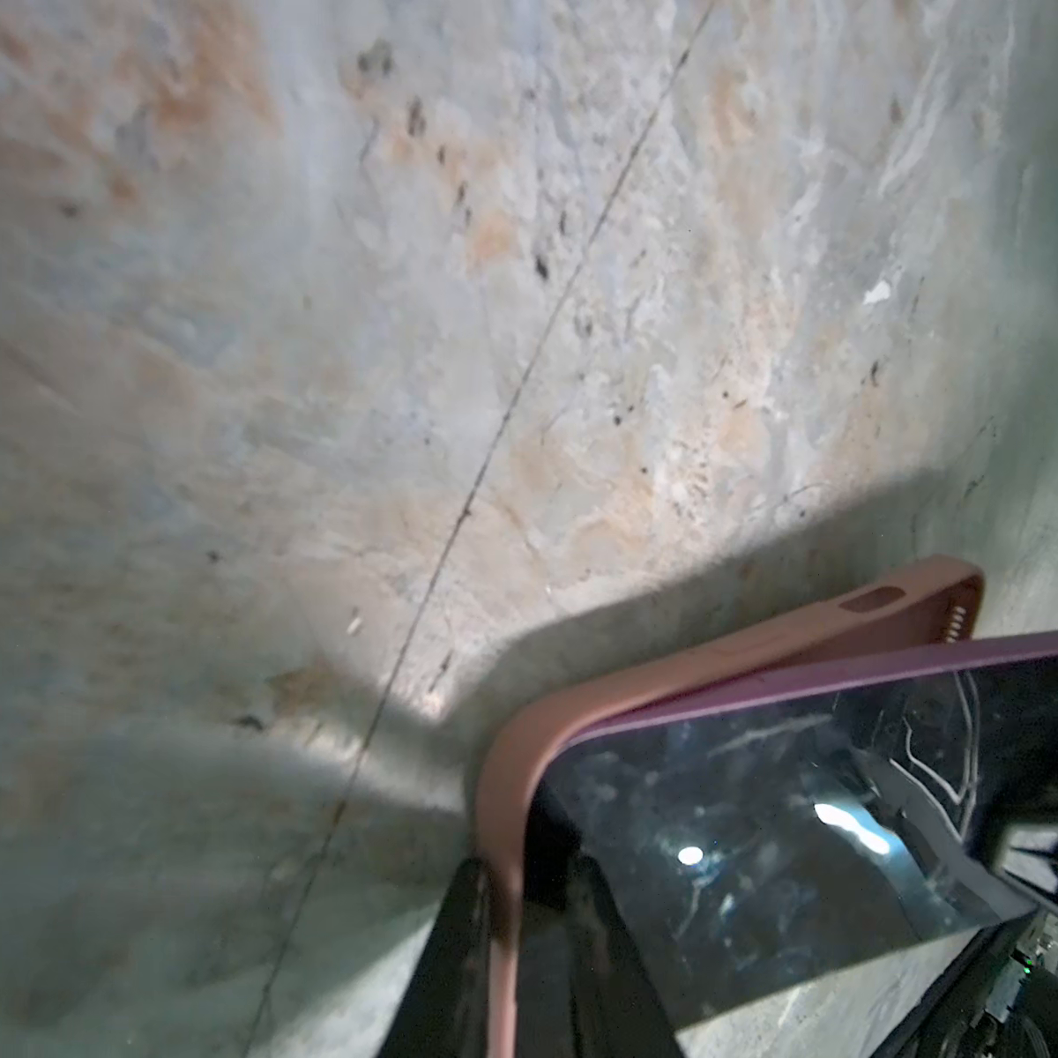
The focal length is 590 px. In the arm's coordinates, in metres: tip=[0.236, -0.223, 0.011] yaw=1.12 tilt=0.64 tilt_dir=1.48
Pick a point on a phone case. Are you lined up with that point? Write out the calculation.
Phone case: pixel (746, 659)
Going straight down, the gripper lands at: (519, 888)
Gap right in the picture ~ 0.047 m
Gap up in the picture ~ 0.027 m
Picture right, in the arm's axes = (cos(yaw), sin(yaw)) = (cos(1.12), sin(1.12)) = (0.436, 0.900)
Picture up, in the arm's axes = (-sin(yaw), cos(yaw)) = (-0.900, 0.436)
Move = gap right * picture right + gap up * picture up = 0.047 * (0.436, 0.900) + 0.027 * (-0.900, 0.436) = (-0.004, 0.054) m
Target = tip + move = (0.236, -0.223) + (-0.004, 0.054) = (0.232, -0.169) m
Length of the move = sqrt((-0.004)**2 + 0.054**2) = 0.054 m
Lined up (within 0.02 m)? 0.054 >= 0.02, so no
